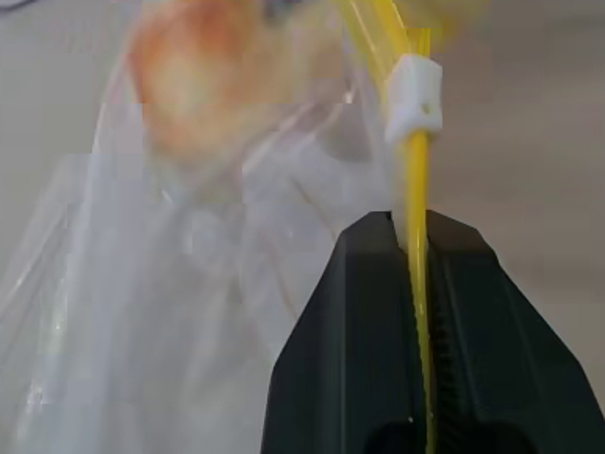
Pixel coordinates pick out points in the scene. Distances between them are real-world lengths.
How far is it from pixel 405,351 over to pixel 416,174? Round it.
1 inch
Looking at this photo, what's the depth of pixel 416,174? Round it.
3 inches
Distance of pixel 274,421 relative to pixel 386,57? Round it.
2 inches
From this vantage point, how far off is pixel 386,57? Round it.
4 inches
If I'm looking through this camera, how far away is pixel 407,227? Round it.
3 inches
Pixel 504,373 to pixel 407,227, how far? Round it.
1 inch
